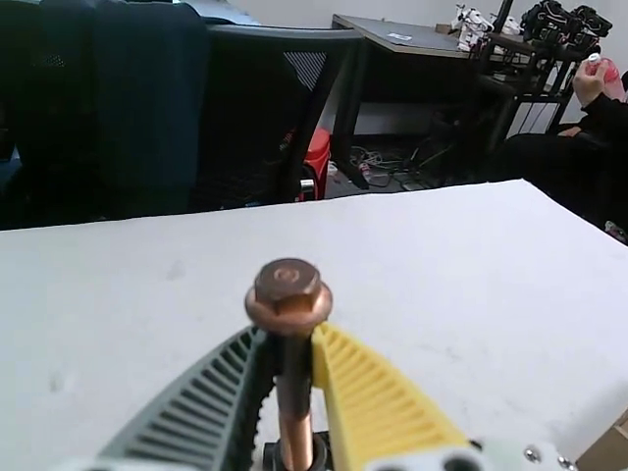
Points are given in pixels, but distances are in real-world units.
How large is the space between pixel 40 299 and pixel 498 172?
1571 mm

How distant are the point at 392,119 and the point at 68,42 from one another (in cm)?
226.7

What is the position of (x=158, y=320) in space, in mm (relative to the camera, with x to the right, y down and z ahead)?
(-142, 74, 401)

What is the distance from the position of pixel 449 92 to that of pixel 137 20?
225.6 cm

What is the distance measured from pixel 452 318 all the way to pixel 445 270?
79mm

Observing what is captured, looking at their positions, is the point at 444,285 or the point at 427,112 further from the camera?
the point at 427,112

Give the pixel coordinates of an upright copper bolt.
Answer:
(287, 293)

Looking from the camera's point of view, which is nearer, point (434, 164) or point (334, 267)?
point (334, 267)

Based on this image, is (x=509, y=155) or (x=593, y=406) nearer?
(x=593, y=406)

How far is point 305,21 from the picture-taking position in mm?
2250

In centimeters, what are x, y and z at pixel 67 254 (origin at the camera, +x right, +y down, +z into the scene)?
(-26.0, 1.7, 46.5)

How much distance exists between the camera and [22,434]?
0.30m

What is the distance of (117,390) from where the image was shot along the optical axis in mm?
338

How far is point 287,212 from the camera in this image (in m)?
0.58

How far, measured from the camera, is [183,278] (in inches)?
17.78

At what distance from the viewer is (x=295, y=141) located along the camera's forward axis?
92.2 cm

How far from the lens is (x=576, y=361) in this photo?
426mm

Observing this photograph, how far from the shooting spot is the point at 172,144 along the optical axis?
2.109ft
